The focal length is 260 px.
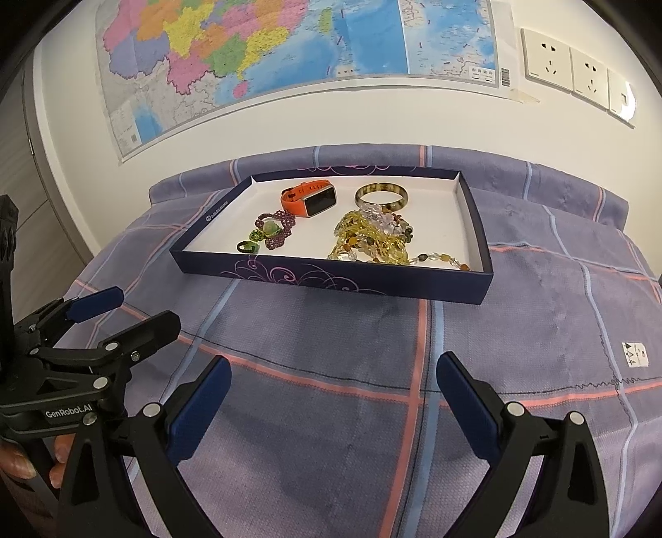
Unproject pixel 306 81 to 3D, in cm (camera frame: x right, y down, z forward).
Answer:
(-3.9, -31.4, 29.4)

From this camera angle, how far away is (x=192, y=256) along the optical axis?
0.727 feet

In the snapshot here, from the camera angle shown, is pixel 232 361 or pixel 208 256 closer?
pixel 232 361

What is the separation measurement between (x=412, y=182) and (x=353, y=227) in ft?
0.417

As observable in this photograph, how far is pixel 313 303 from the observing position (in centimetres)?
19.0

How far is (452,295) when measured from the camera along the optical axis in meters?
0.164

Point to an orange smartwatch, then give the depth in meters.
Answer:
(308, 198), 0.262 meters

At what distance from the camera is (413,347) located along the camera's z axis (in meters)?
0.151

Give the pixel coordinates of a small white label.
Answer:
[635,354]

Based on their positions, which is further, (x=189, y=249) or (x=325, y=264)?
(x=189, y=249)

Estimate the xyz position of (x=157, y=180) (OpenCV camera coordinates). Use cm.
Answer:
(-46.5, -28.1, 51.4)

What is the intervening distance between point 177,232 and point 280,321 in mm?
258

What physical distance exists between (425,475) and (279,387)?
0.323ft

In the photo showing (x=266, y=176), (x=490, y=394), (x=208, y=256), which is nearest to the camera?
(x=490, y=394)

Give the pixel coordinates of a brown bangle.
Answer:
[383, 195]

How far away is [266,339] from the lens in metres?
0.172

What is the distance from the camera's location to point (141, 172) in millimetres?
509

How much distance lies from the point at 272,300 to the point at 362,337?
8.0 centimetres

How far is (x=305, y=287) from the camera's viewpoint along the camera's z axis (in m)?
0.203

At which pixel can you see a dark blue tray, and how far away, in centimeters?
(331,281), 18.9 centimeters

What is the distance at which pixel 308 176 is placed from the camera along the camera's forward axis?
324 mm
